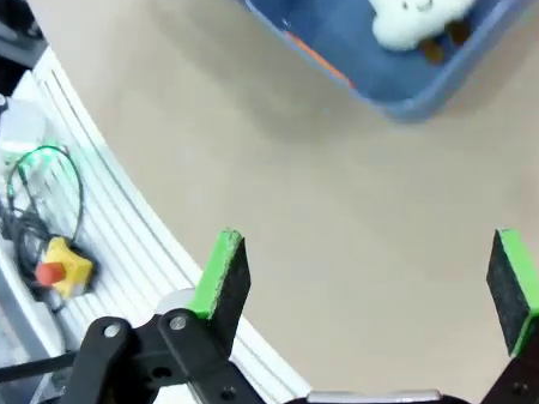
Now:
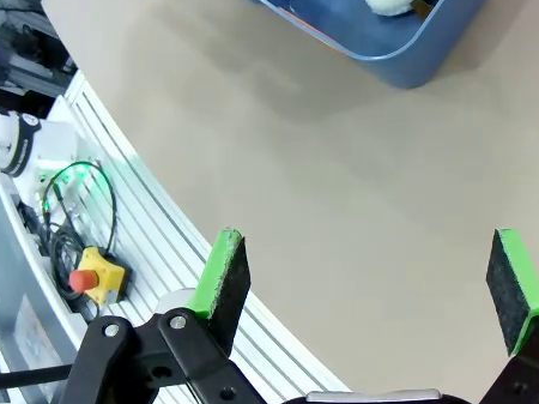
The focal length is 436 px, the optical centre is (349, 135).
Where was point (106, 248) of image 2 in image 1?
[71, 238]
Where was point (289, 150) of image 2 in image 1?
[279, 174]
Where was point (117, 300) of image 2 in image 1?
[83, 293]
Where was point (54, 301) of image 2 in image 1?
[17, 289]
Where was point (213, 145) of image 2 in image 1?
[199, 159]
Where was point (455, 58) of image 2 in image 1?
[457, 100]
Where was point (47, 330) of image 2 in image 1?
[8, 316]
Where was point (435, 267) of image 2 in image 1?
[419, 303]
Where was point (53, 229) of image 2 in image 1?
[17, 214]
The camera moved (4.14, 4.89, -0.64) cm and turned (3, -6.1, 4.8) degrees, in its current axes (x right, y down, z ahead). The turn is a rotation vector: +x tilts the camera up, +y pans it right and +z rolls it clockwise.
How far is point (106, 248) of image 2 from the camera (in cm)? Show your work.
In image 1: (71, 238)
Lens distortion: too large to triangulate
Estimated depth: about 69.3 cm
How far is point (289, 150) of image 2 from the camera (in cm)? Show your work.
In image 1: (279, 174)
Lens distortion: small
With the camera's turn undone = (279, 174) rotated by (-3, 6.1, -4.8) degrees = (330, 200)
Shift in y = 200 - 150 = 50 px
Pixels from centre = 200 - 135 = 65 px
Depth = (focal length * move down - pixels from centre * move ahead) / shift = (436 * 4.89 - 65 * (-0.64)) / 50 = (2132.04 - (-41.6)) / 50 = 2173.64 / 50 = 43.5 cm
